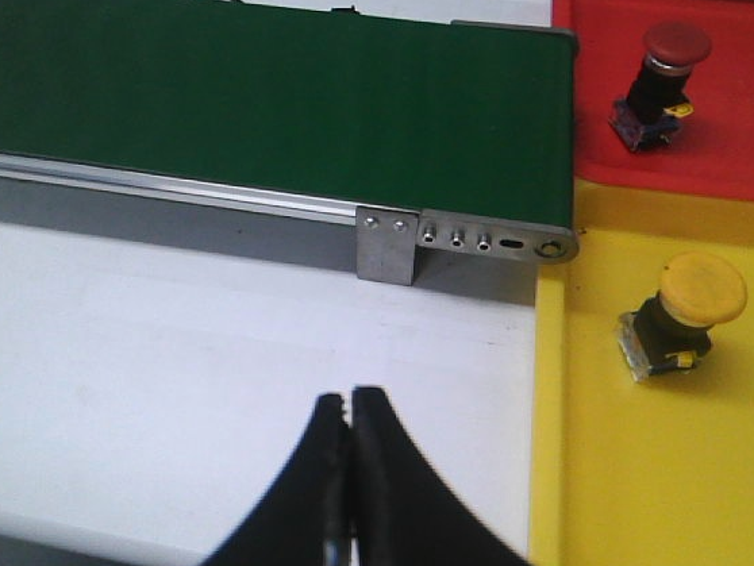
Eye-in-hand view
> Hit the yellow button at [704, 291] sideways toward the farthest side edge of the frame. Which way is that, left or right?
left
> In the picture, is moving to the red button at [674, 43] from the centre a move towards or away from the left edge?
away from
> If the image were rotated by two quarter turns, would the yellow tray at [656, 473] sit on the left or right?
left
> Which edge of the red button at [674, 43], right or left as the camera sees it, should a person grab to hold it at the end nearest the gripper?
left
